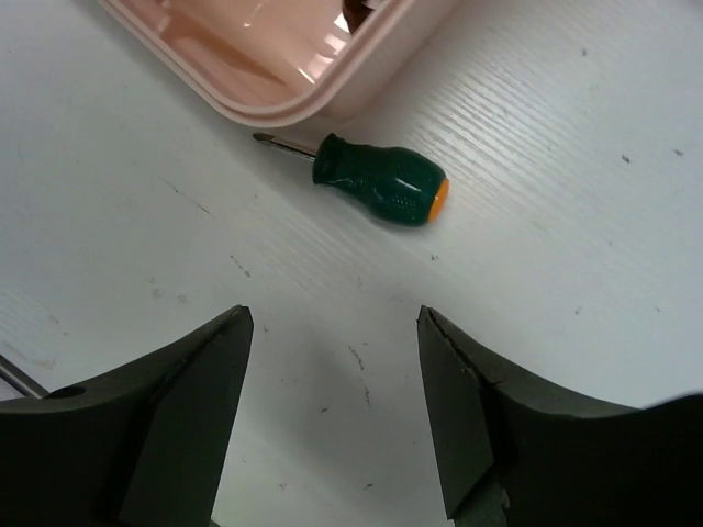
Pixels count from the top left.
In this picture, how far from the camera is the surface at <397, 437>? Report lengths in cm. Round it. roughly 23 centimeters
i need the depth for the surface at <579, 57>
Report lengths in cm. Round it. roughly 19 centimeters
Please tell me the depth of the surface at <100, 47> as seen from the camera. Report lengths in cm. Round it. roughly 22 centimeters
Can you tell me whether the surface at <681, 340> or the surface at <514, 391> is closer to the camera? the surface at <514, 391>
I need the actual distance from the surface at <579, 57> to the surface at <397, 437>, not the on-screen one. Report lengths in cm. Round it. roughly 21 centimeters
Could you check if the surface at <92, 426> is closer to the camera than 3 centimeters? no
the camera and the surface at <375, 154> less than 11 centimeters apart? no
